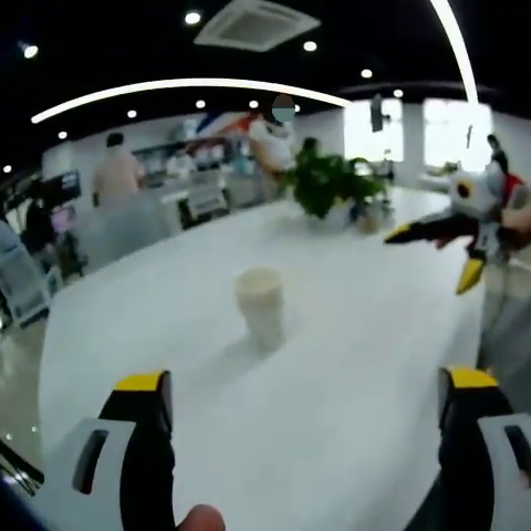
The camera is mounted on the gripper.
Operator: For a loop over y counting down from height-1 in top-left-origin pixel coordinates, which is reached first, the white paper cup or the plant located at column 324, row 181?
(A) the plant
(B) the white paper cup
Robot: (B) the white paper cup
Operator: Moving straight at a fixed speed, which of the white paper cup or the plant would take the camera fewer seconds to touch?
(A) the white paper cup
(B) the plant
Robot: (A) the white paper cup
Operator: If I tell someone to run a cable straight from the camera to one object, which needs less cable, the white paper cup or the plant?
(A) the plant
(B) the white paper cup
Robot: (B) the white paper cup
